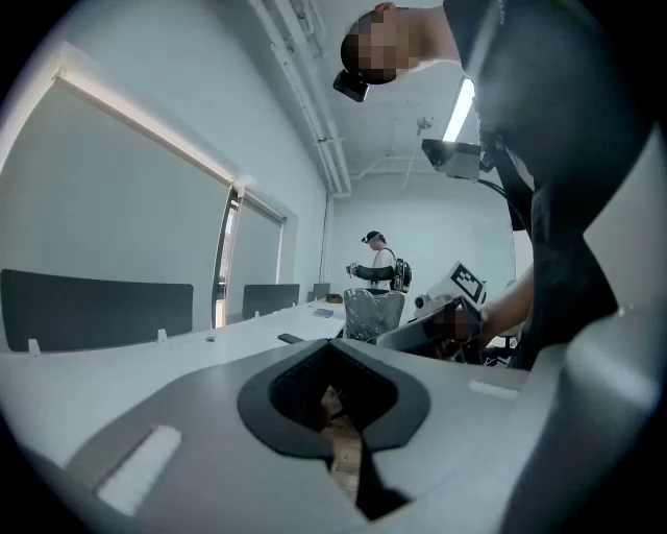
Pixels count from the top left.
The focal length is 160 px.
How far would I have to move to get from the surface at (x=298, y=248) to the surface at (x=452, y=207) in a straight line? 281.8 centimetres.
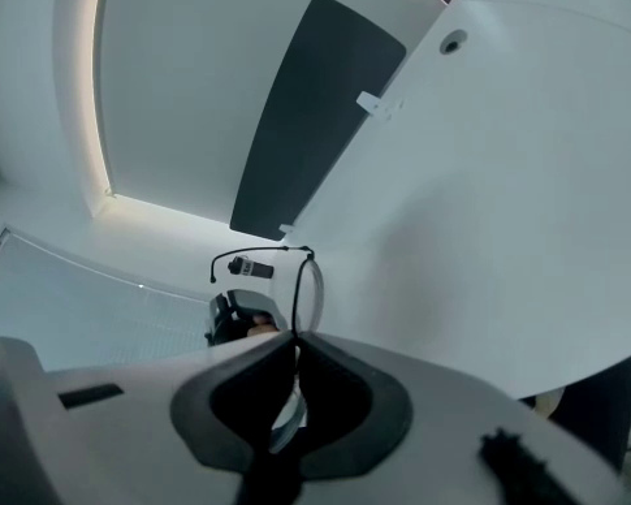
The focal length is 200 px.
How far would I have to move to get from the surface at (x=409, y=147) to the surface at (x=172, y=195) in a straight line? 100.2 centimetres.
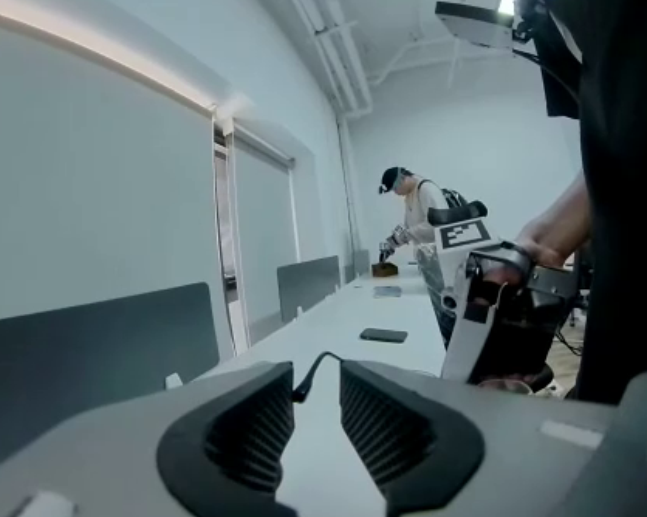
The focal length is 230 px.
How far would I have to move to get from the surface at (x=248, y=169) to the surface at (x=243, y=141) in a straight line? 15.8 centimetres.
